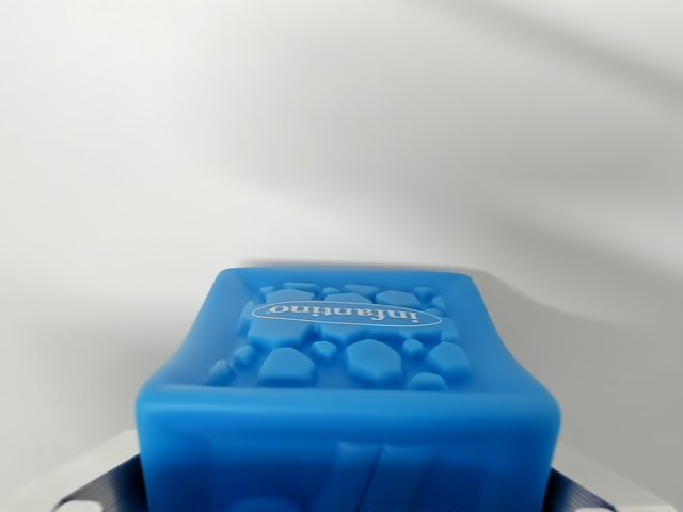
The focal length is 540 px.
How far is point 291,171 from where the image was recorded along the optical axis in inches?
4.51

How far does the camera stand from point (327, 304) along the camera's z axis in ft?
0.321

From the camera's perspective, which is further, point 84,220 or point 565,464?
point 84,220

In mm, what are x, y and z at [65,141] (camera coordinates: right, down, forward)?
(-59, -24, 113)

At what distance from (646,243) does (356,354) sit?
0.251ft

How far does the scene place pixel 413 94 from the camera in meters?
0.110

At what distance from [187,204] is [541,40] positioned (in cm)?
8.0

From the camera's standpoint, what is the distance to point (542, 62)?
109 millimetres

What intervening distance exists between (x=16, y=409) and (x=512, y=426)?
118mm

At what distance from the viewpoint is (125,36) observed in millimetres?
107

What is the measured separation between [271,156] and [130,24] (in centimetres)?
3.7

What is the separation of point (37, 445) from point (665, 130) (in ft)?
0.527

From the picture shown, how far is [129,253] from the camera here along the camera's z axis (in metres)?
0.120

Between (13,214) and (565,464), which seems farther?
(13,214)

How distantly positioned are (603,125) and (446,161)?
33 millimetres

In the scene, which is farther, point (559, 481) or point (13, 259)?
point (13, 259)

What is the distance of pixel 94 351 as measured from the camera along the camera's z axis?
12.7cm

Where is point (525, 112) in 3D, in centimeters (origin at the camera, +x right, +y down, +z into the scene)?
(3.6, -3.0, 11.1)

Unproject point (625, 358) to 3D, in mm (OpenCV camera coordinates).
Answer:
(65, 24, 127)

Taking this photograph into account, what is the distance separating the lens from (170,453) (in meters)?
0.074

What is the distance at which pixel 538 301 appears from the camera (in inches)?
4.85
